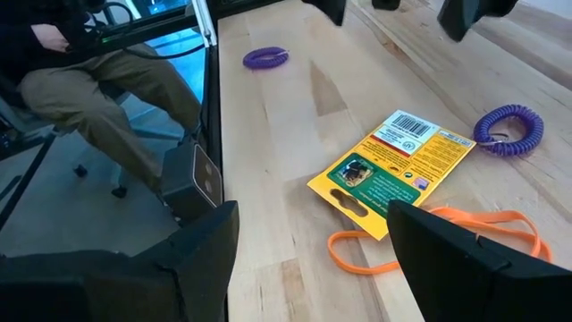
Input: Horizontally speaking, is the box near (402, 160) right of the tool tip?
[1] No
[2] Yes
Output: [2] Yes
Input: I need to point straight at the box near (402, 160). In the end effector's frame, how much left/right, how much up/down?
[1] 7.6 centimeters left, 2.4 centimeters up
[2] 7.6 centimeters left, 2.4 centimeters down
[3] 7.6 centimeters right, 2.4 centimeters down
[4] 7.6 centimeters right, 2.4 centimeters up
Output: [3] 7.6 centimeters right, 2.4 centimeters down
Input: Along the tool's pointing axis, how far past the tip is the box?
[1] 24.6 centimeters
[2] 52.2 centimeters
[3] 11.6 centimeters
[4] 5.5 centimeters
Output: [3] 11.6 centimeters
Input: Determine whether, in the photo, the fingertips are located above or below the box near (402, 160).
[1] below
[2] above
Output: [1] below
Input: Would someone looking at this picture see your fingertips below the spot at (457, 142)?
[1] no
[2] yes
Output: [2] yes
